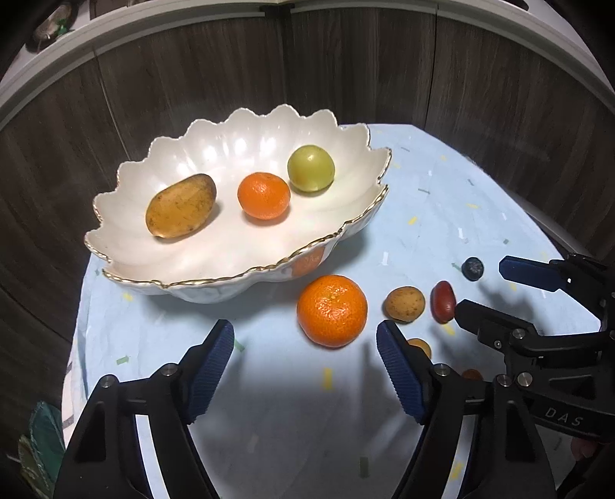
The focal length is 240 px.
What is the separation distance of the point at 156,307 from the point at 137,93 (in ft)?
1.296

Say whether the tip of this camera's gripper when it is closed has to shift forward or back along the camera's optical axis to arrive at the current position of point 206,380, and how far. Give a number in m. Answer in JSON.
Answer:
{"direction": "back", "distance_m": 0.053}

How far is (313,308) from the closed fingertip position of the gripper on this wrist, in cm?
1.0

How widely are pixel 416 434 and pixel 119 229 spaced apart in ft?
0.945

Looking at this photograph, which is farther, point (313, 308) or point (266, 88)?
point (266, 88)

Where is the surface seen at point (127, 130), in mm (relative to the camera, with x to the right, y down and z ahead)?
(-323, -240, 290)

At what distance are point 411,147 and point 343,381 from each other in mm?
345

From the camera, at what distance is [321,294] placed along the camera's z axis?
0.137 metres

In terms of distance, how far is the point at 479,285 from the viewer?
16.4cm

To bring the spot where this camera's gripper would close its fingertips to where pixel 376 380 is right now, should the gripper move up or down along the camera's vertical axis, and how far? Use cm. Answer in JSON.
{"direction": "down", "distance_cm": 4.1}

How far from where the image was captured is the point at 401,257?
0.190 meters

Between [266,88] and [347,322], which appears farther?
[266,88]

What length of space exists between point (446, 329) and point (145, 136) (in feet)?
1.746

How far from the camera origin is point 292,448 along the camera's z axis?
107 millimetres

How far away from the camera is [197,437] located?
10.8 centimetres

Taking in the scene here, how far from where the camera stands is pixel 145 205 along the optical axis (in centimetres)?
21.6

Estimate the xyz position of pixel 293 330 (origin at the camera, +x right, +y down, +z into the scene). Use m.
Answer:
(-0.007, 0.047, 0.158)

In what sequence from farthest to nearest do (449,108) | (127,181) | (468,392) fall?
(449,108) > (127,181) > (468,392)

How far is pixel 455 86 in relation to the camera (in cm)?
27.3

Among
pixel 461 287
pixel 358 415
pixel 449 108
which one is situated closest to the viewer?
pixel 358 415

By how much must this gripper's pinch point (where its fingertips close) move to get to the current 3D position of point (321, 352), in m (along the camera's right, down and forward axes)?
(0.012, 0.025, 0.016)

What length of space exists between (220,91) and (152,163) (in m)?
0.303

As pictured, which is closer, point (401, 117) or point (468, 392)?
point (468, 392)

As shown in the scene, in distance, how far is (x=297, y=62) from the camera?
43.8cm

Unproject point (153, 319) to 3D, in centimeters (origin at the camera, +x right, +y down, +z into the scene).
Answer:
(-12.3, 4.8, 16.1)

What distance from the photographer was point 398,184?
0.254 metres

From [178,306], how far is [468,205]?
0.321 metres
